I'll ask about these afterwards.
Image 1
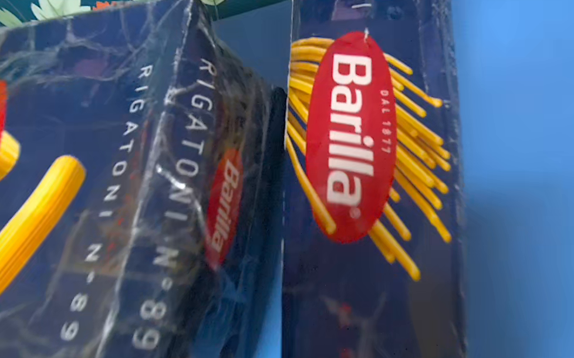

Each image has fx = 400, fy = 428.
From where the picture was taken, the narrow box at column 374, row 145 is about 133 mm away.
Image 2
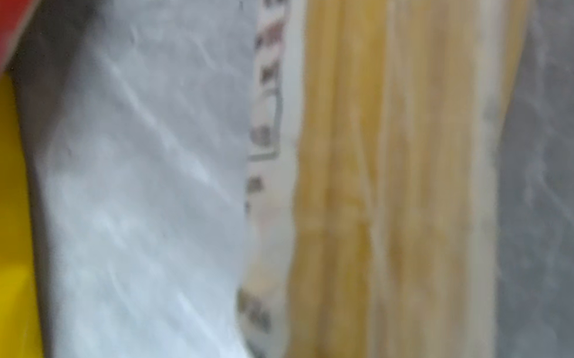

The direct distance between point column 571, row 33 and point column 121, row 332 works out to 161 mm.
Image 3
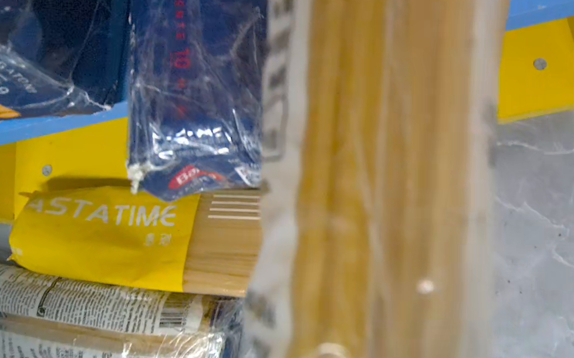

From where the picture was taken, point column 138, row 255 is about 318 mm away.
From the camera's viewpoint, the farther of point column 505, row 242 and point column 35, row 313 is point column 35, row 313.
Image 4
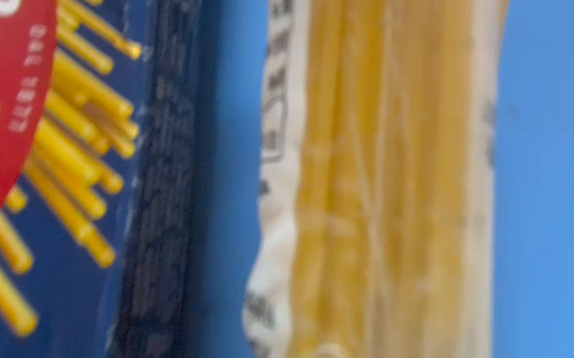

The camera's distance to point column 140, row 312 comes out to 96 mm.
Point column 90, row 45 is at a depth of 107 mm.
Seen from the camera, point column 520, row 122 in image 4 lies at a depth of 117 mm.
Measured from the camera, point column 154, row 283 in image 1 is 118 mm away.
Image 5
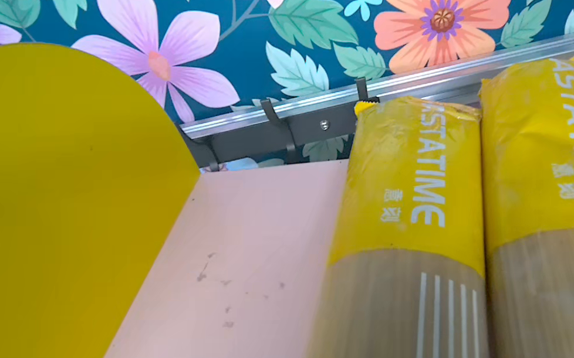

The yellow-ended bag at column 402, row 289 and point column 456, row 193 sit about 60 mm from each other.
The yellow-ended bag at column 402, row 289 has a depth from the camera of 150 mm.
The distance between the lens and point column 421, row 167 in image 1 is 127 mm.
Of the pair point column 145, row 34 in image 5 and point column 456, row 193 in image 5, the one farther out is point column 145, row 34 in image 5.
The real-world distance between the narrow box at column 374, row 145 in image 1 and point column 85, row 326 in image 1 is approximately 100 mm.
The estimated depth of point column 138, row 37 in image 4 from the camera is 111 mm.
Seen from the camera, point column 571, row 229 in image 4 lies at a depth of 106 mm.
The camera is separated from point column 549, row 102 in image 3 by 275 mm.
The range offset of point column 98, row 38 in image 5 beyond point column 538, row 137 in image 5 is 182 mm.
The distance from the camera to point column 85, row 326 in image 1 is 122 mm.
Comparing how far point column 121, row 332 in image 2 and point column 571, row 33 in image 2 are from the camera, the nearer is point column 571, row 33 in image 2.
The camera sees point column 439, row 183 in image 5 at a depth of 188 mm.
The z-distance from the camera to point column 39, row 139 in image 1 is 165 mm.
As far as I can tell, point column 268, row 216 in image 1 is 167 mm from the camera.
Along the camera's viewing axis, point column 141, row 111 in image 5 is 261 mm out.
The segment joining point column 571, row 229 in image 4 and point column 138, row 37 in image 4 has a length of 132 mm.
